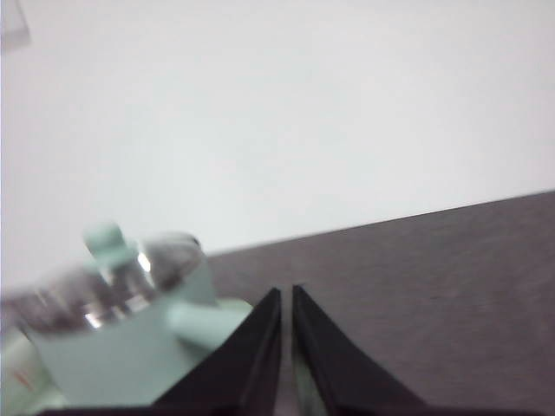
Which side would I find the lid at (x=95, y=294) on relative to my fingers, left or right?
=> Left.
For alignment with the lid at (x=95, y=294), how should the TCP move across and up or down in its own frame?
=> Left by 14.9 cm and down by 10.4 cm.
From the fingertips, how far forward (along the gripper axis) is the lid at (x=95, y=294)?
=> 15.9 cm.
